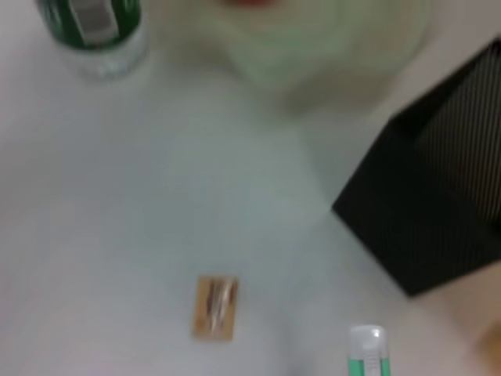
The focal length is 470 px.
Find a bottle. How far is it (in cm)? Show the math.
Pixel: (98, 34)
Opposite edges: (54, 39), (145, 39)
Apparent size = 145 − 54 = 91 px
Actual size ≈ 5.6 cm
Distance = focal length × actual size / apparent size = 470 × 5.6 / 91 = 28.9 cm
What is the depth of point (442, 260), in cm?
22.8
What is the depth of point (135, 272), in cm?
27.6
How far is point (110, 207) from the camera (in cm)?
28.8
